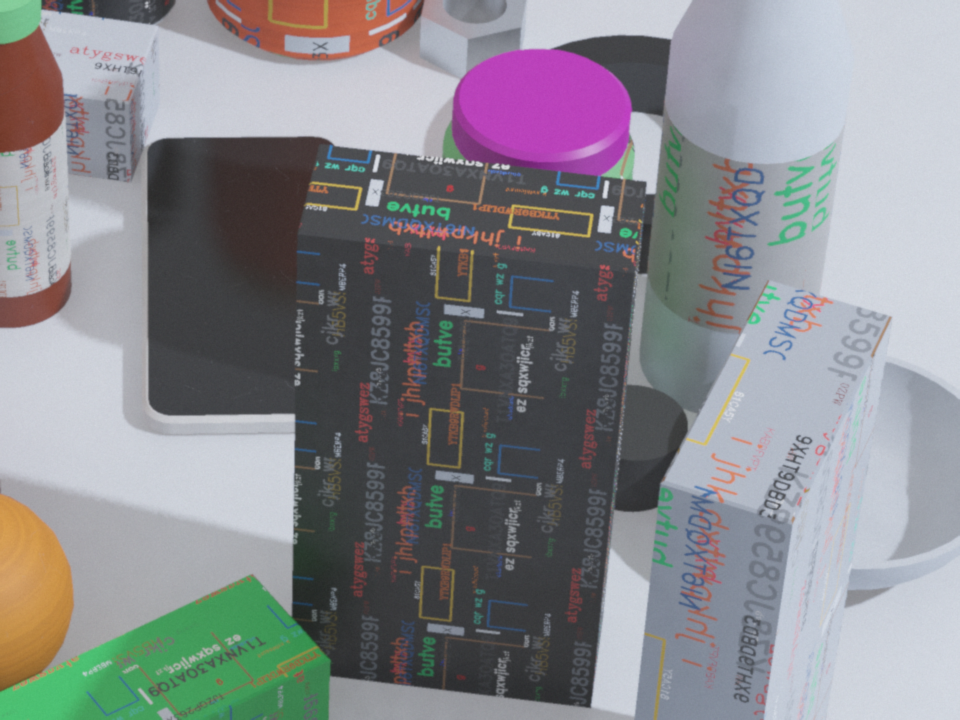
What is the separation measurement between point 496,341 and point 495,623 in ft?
0.391

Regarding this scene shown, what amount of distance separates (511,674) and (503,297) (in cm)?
15.9

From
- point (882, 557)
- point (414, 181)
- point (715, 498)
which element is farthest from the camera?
point (882, 557)

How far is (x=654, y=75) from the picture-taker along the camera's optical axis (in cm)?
136.7

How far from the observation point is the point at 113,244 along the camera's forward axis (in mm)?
1311

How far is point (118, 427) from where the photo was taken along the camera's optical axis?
4.074 feet

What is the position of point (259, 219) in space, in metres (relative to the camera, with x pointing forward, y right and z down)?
(1.312, -0.080, -0.051)

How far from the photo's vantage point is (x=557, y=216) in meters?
1.046

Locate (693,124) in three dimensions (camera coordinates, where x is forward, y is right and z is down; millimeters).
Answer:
(1182, 69, -77)

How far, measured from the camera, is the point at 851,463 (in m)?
1.020

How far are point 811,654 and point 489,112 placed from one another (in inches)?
8.70

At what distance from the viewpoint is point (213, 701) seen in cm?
110.4

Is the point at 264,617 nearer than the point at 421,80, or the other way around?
the point at 264,617

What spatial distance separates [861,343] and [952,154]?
1.252 ft

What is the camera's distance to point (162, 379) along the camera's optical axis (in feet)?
4.095

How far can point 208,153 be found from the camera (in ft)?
4.390

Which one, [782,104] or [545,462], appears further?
[782,104]

